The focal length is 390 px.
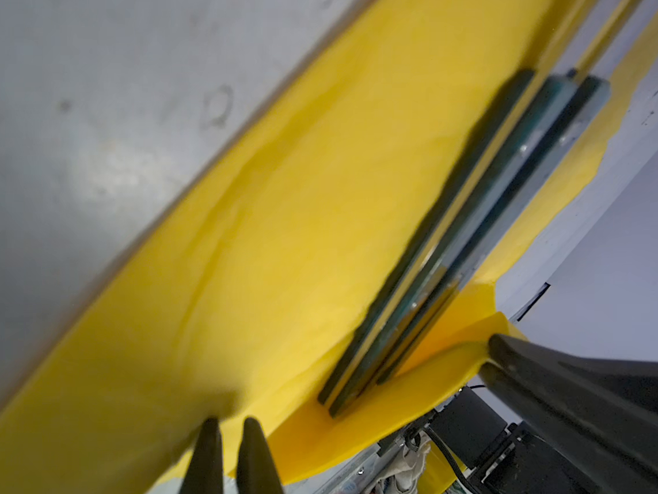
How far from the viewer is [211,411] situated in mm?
85

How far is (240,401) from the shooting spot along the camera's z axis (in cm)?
9.3

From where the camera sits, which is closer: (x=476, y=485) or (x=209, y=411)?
(x=209, y=411)

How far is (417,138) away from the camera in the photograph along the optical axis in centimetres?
6.9

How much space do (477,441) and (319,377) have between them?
399 millimetres

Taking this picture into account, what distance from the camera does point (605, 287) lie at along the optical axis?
2.205 feet

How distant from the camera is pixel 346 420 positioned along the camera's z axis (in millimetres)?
144

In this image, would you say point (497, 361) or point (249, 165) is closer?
point (249, 165)

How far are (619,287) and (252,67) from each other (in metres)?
0.741

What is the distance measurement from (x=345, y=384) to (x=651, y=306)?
2.143ft

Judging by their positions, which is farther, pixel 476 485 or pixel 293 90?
pixel 476 485

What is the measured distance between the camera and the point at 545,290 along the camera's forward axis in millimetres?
725

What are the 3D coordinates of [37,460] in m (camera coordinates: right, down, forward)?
(-0.045, 0.031, 0.053)

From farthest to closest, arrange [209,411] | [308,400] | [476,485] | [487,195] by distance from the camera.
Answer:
[476,485], [308,400], [487,195], [209,411]

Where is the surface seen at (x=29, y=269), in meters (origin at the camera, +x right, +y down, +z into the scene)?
(-0.032, 0.002, 0.036)

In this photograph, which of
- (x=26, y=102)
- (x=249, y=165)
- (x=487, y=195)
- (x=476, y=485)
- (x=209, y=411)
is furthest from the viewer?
(x=476, y=485)

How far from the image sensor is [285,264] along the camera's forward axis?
69 mm

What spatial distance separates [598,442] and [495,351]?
2.7cm

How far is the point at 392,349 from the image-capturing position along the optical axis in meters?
0.141

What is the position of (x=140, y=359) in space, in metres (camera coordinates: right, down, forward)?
(-0.029, 0.017, 0.057)

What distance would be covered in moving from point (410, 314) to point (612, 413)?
0.159 feet

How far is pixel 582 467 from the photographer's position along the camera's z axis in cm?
11.7

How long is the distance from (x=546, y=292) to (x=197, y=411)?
737 mm
